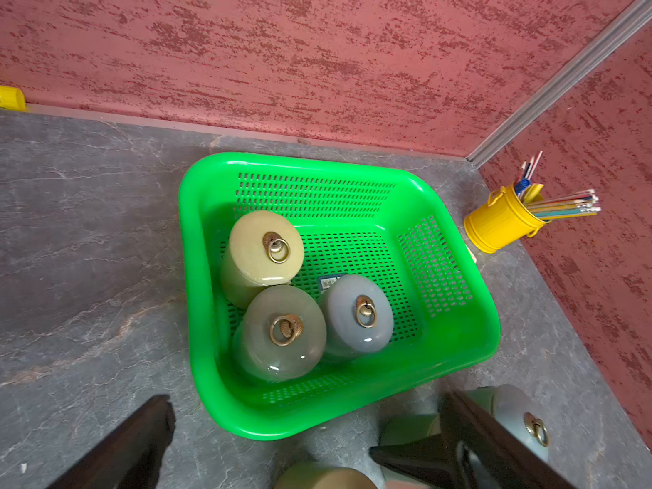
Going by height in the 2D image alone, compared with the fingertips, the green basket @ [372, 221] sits higher.
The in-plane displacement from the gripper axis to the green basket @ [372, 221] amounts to 114 millimeters right and 94 millimeters down.
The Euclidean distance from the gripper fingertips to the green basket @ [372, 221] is 420 millimeters.
